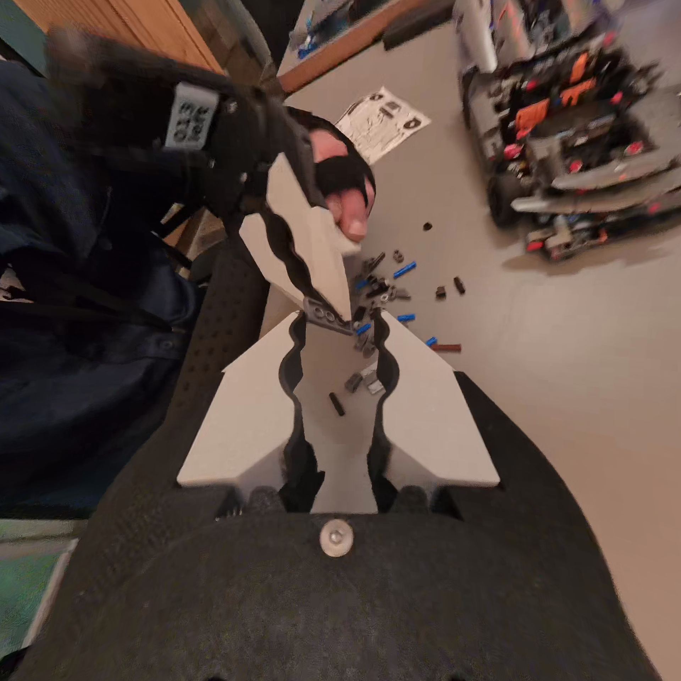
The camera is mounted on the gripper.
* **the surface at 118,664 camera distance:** 4cm.
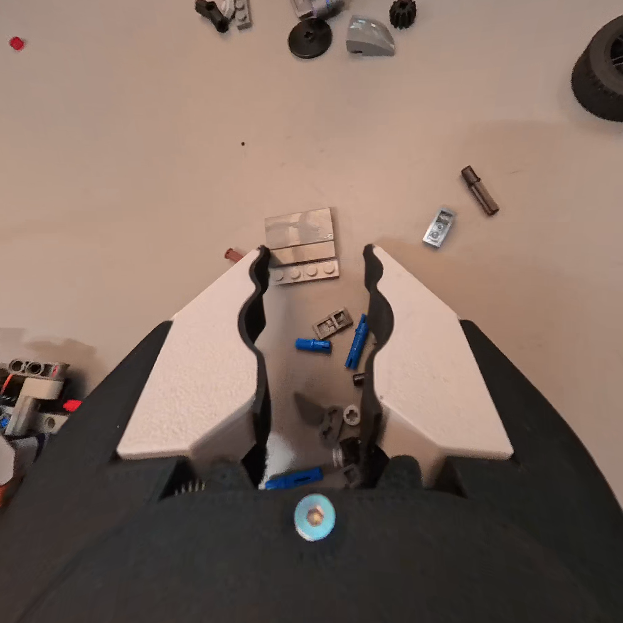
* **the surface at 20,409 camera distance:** 15cm.
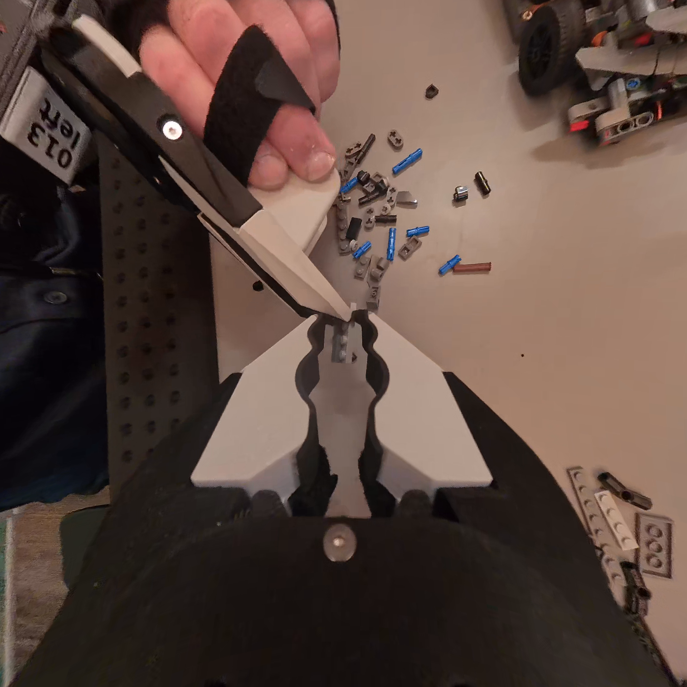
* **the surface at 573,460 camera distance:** 18cm.
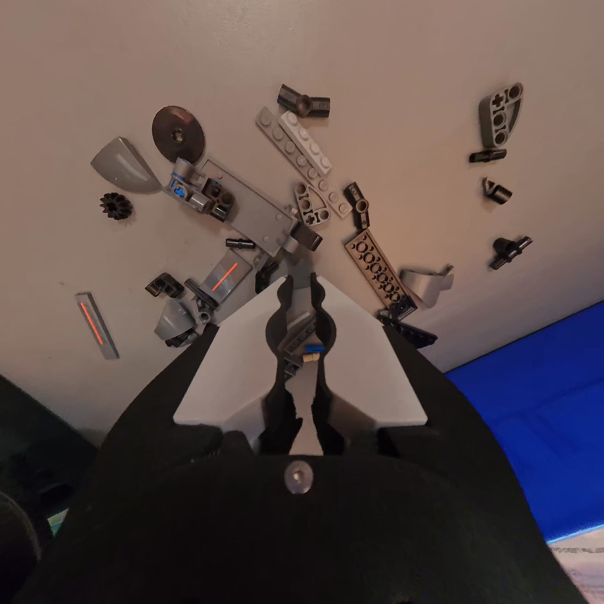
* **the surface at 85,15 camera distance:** 11cm.
